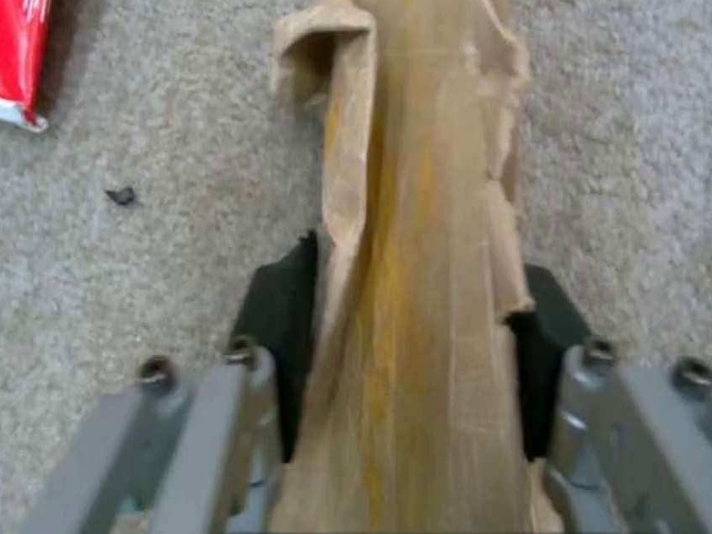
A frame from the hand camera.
> How far from point x=633, y=115 is point x=73, y=363 in inches? Reply in plain English.
Close to 8.3in.
> Range to point x=702, y=41 in inches? Reply in plain English.
That's 5.8in.
> What's the range from the camera to point x=699, y=62 in inches? Reply in plain English.
It's about 5.7in away.
> Estimate the true distance between point x=308, y=171 and point x=668, y=2. Report lengths in inches. Reply in plain English.
About 5.6in apart.
> Need depth of point x=308, y=171 from the camera. Report lengths in inches. Reply in plain English.
About 6.0in.
> what depth is point x=668, y=2 at
Report lengths in inches. Reply in plain English.
6.0in, roughly.
